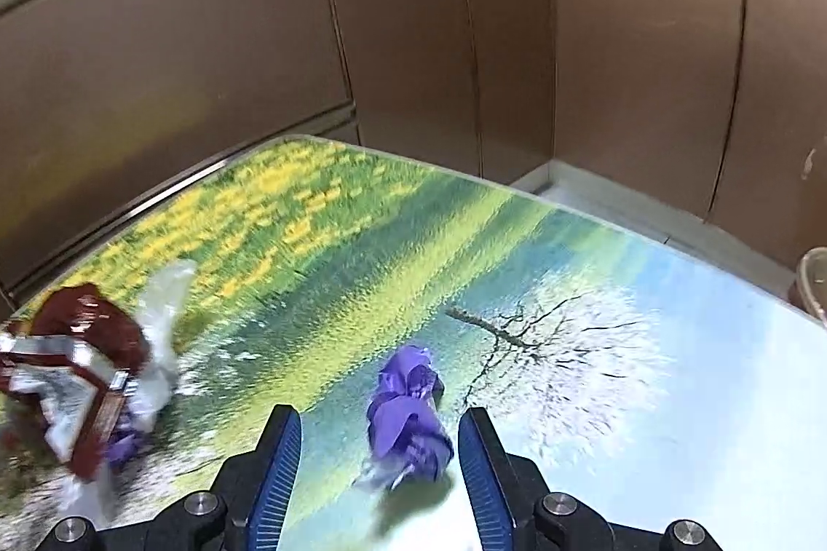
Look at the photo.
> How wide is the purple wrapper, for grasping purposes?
2.8 centimetres
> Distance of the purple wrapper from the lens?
15.9 centimetres
